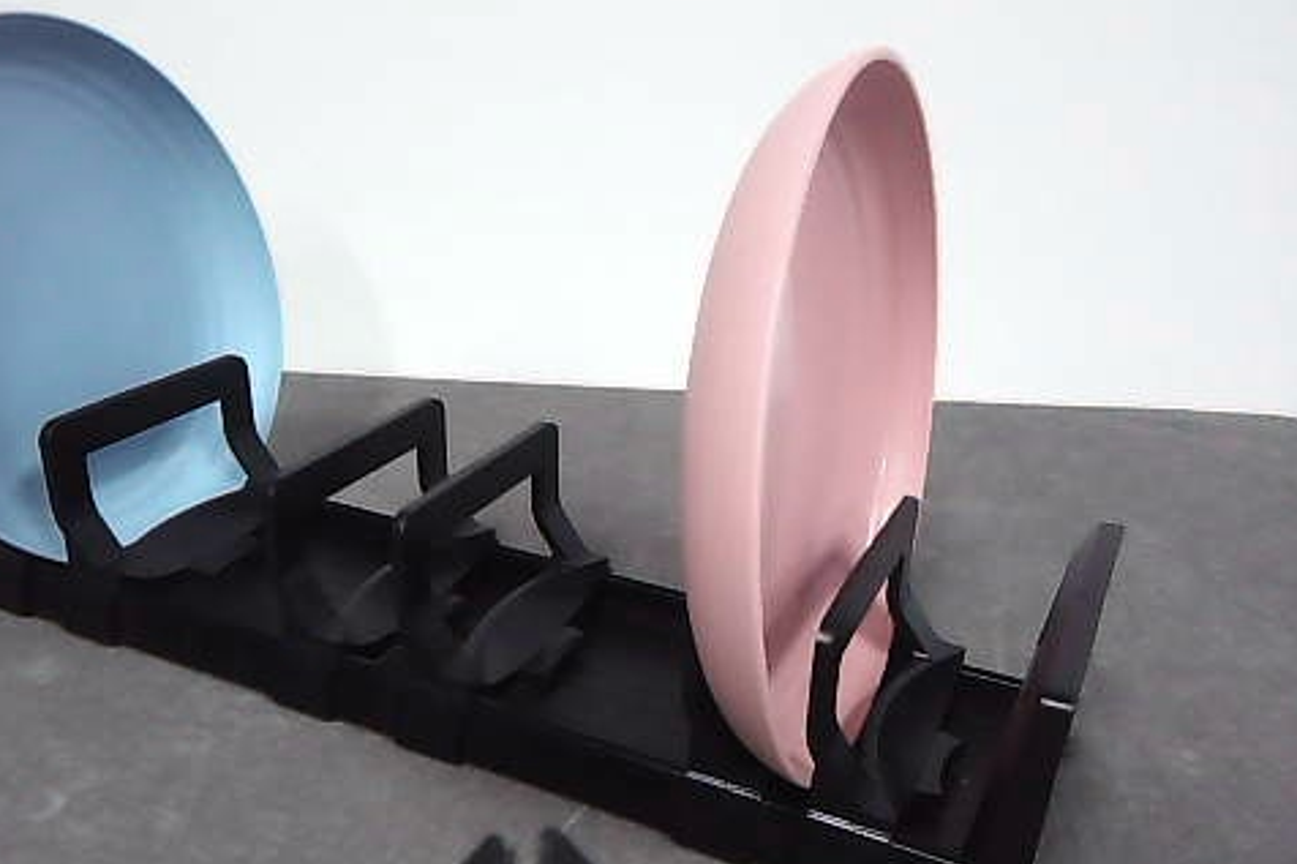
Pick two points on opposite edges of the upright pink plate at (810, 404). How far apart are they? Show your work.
Physical size ≈ 17.4 cm
Edge pixels: (779, 770), (837, 64)
Apparent size = √((837 - 779)² + (770 - 64)²) = 708 px
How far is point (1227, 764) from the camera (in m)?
0.403
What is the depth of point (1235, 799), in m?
0.386
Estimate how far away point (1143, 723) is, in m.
0.424
